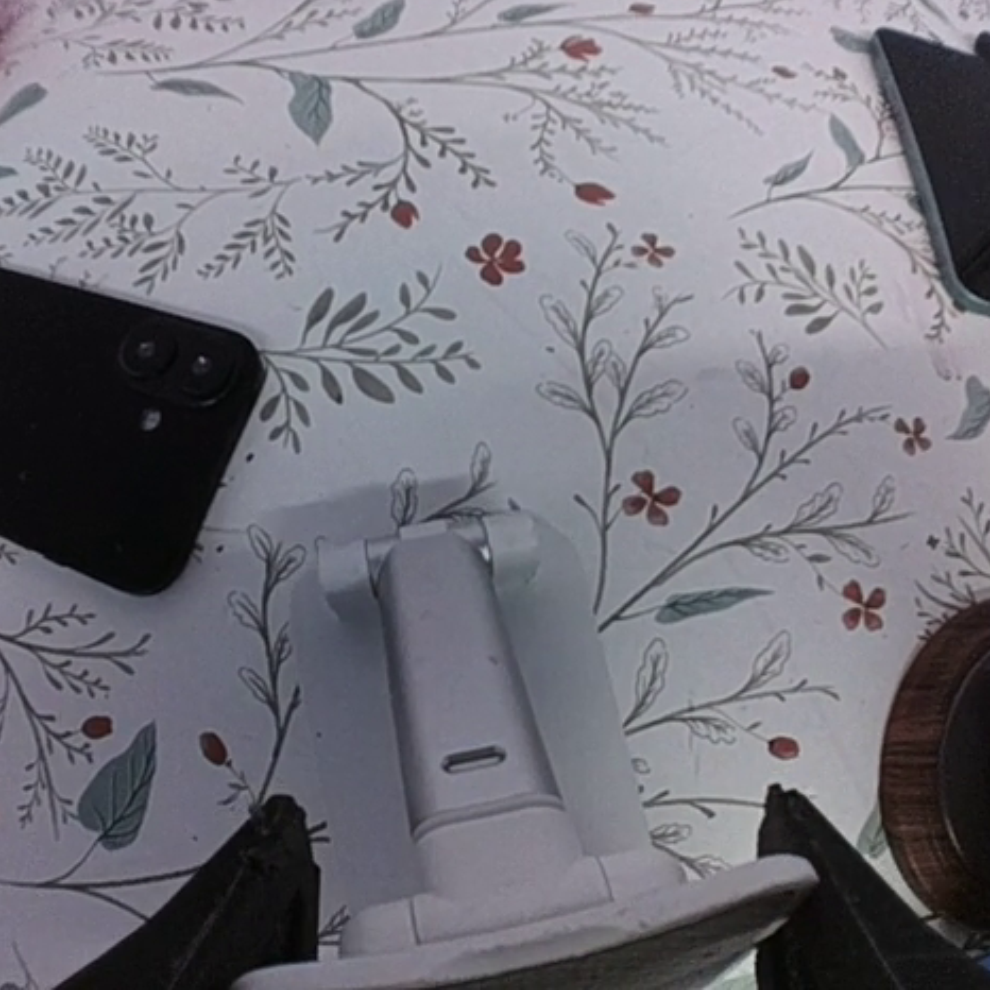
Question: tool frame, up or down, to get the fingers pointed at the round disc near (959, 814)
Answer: Down

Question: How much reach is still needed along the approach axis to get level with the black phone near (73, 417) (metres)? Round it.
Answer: 0.09 m

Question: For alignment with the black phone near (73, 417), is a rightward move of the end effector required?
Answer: No

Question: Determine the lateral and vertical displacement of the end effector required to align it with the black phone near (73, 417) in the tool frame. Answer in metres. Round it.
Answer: Left 0.12 m, up 0.03 m

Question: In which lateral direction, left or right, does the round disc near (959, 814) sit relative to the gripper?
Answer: Right

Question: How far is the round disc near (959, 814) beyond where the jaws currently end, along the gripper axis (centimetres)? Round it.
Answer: 3 cm

